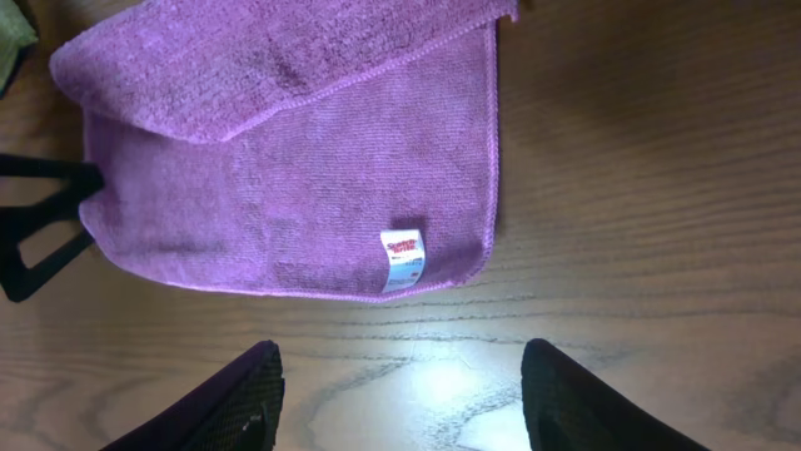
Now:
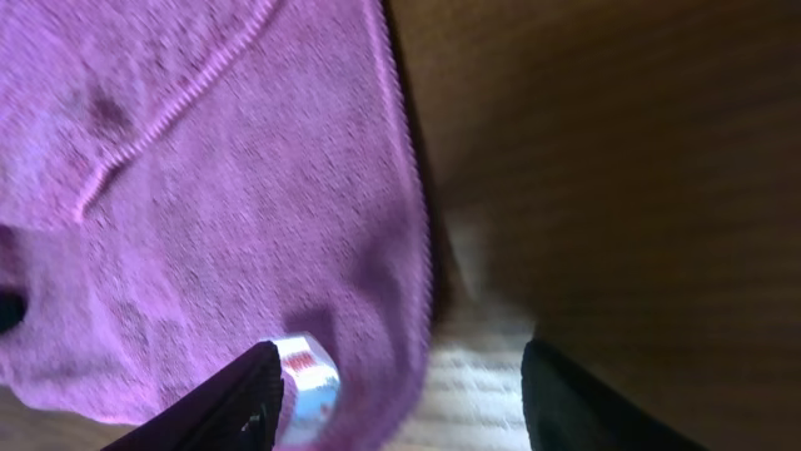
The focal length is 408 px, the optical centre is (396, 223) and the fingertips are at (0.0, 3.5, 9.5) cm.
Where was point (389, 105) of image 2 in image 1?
[490, 114]
